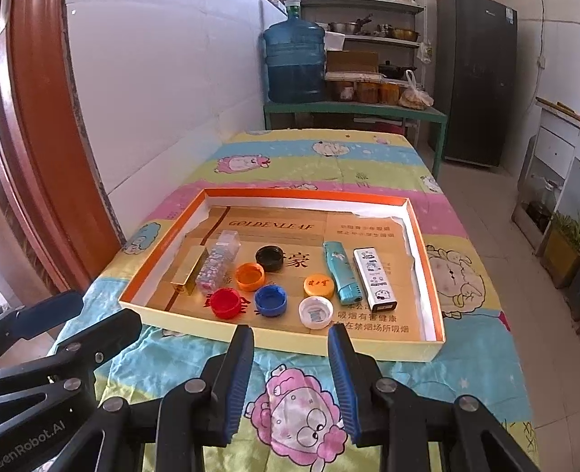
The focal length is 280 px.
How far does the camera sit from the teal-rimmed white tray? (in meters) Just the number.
No teal-rimmed white tray in this image

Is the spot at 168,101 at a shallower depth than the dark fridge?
Yep

